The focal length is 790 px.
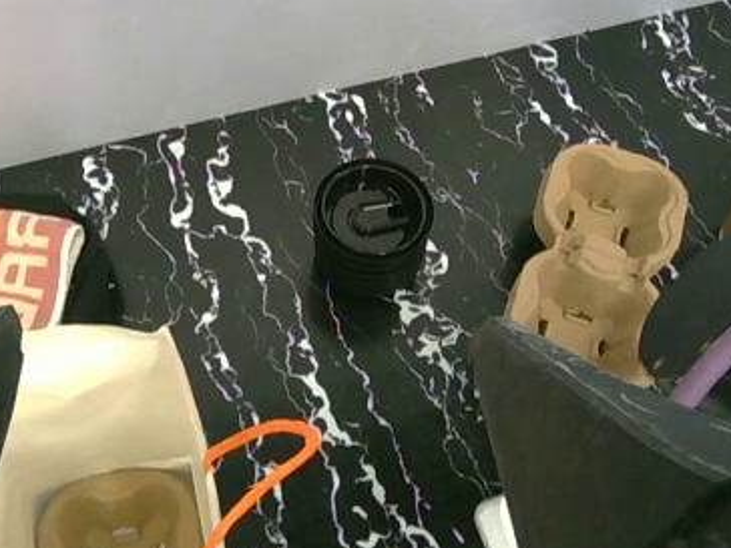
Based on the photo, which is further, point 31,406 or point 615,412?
point 31,406

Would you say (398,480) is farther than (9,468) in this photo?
Yes

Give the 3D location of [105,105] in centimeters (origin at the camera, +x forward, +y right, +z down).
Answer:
(65.4, -22.6, -14.7)

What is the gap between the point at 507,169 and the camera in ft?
2.379

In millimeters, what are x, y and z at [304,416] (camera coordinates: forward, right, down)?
(596, -47, 107)

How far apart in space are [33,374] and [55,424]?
0.240ft

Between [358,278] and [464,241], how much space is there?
0.113 meters

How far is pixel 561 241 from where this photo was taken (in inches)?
24.27

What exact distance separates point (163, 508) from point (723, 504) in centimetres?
49.3

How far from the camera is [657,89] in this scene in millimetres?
789

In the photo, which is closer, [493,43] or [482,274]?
[482,274]

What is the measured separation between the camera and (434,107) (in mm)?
753

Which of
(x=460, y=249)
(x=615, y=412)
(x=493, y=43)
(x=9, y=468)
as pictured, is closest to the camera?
(x=615, y=412)

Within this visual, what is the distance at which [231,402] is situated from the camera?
1.950 ft

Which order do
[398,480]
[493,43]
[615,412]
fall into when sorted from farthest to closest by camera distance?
[493,43], [398,480], [615,412]

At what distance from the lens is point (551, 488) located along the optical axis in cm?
11.8

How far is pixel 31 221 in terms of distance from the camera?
23.66 inches

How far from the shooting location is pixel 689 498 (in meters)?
0.082

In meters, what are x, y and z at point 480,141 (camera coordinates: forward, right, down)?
(0.738, 0.105, -0.123)

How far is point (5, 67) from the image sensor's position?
574mm

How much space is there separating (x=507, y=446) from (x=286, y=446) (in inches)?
18.29

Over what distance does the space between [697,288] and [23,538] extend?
0.409m

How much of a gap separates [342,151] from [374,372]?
215 mm
